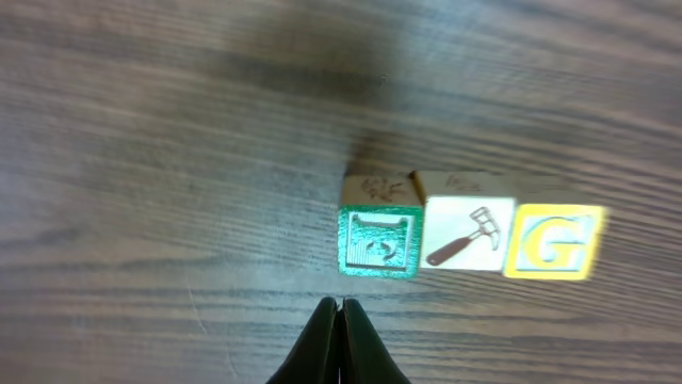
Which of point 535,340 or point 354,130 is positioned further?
point 535,340

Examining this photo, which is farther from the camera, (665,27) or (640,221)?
(640,221)

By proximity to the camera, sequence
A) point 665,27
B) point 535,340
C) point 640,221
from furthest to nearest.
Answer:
point 535,340 → point 640,221 → point 665,27

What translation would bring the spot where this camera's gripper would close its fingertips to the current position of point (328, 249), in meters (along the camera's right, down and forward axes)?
(-0.004, -0.008, 0.066)

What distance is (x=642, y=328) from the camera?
0.165m

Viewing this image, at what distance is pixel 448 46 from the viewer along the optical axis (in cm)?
12.6

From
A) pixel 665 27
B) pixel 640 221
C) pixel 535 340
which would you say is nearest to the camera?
pixel 665 27

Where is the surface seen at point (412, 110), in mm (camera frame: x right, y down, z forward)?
(29, -31, 135)

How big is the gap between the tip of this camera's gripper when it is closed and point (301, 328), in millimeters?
94

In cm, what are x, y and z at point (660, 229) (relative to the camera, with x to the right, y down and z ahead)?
(13.8, 1.7, 14.7)

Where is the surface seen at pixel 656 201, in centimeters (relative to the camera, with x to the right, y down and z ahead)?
(13.3, 0.4, 14.2)

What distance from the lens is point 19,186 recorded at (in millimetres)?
160

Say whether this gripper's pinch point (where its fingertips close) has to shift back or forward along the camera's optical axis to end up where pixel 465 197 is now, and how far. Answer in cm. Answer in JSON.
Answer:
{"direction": "forward", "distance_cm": 2.2}

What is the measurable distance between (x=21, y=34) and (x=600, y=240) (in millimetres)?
254

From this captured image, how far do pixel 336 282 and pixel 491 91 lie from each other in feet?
0.353

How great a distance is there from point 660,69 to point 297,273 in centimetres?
16.6

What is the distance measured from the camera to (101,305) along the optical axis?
18.3 cm

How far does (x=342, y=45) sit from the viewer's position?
12.8 cm

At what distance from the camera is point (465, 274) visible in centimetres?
16.1

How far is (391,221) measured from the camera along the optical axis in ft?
0.393

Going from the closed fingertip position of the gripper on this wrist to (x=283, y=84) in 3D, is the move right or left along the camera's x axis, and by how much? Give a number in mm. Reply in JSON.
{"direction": "left", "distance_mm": 21}

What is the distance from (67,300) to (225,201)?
112mm

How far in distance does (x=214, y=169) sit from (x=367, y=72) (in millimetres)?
76

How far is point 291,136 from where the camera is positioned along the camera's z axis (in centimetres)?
14.2

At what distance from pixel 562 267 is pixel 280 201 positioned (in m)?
0.113

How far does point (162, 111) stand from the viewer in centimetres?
14.2

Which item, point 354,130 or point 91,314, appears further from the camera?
point 91,314
